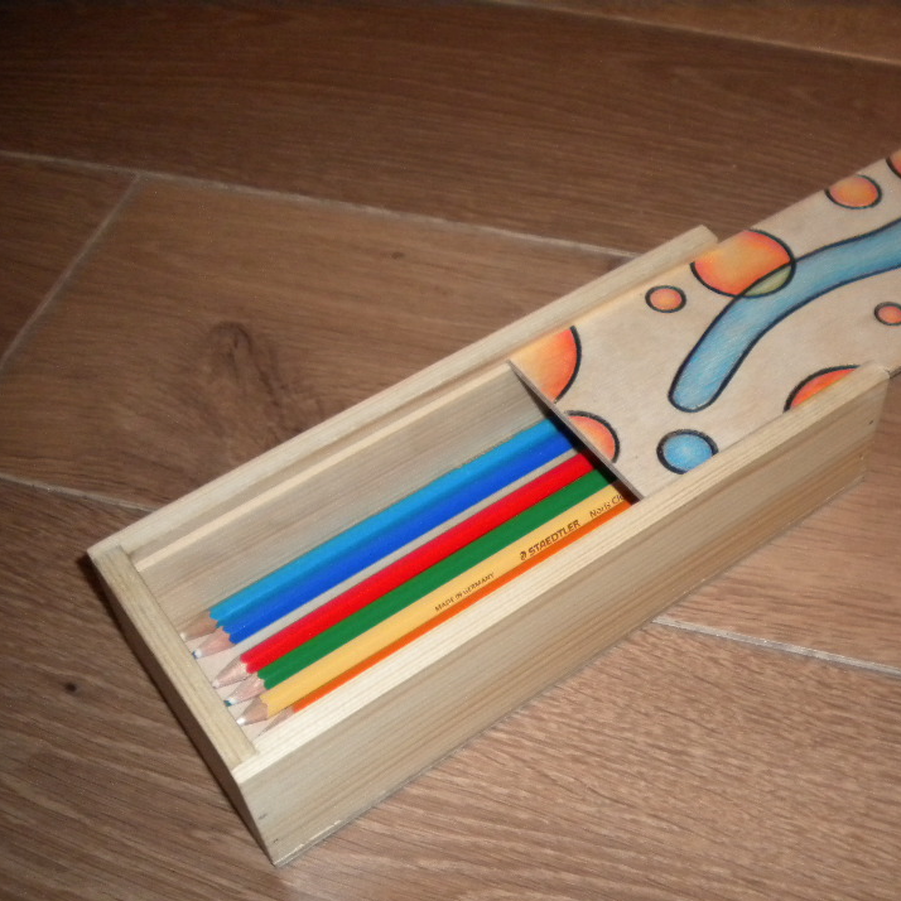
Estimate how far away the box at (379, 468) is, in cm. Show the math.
Edges: (227, 800), (886, 377)
Real size ≈ 22.8 cm
Size in the image = √((886 - 227)² + (800 - 377)²) = 783 px
Focal length ≈ 1310 px
Depth = focal length × real size / size in the image = 1310 × 22.8 / 783 = 38.1 cm
